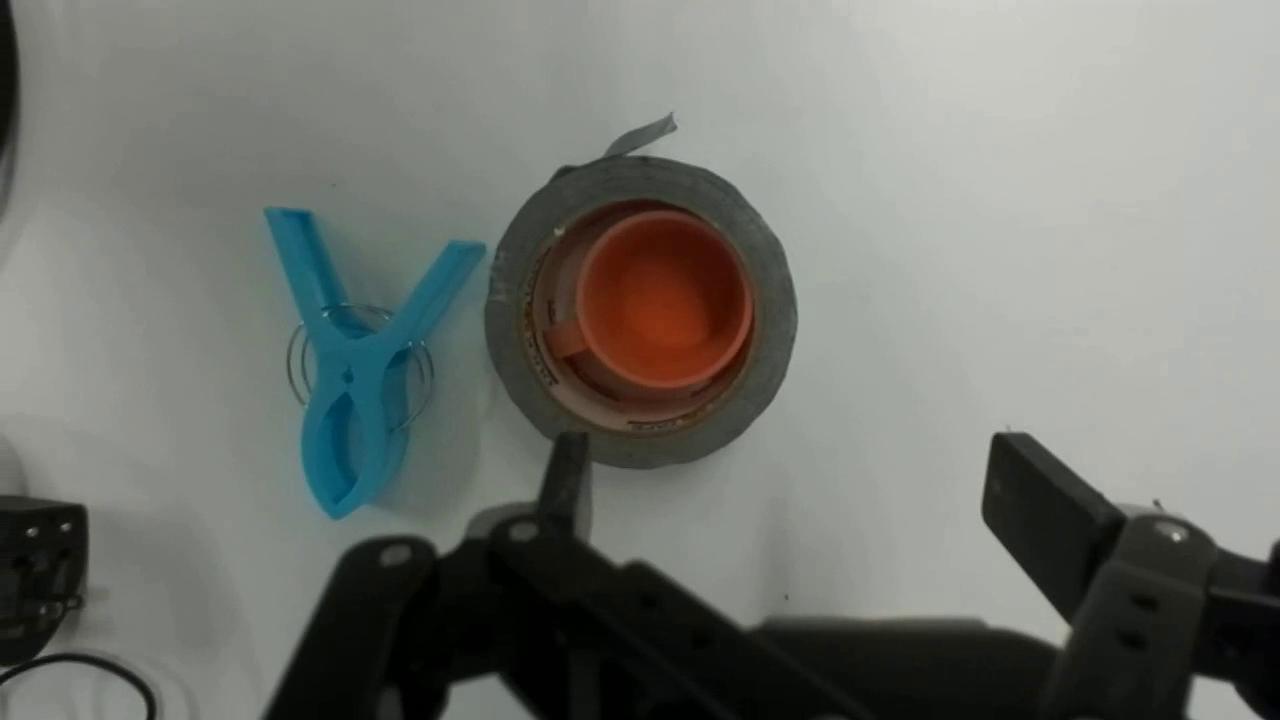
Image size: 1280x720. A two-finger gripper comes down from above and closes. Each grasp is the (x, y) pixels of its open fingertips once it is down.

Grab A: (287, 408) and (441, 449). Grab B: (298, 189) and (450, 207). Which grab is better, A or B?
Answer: A

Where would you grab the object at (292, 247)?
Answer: [[304, 356], [439, 382]]

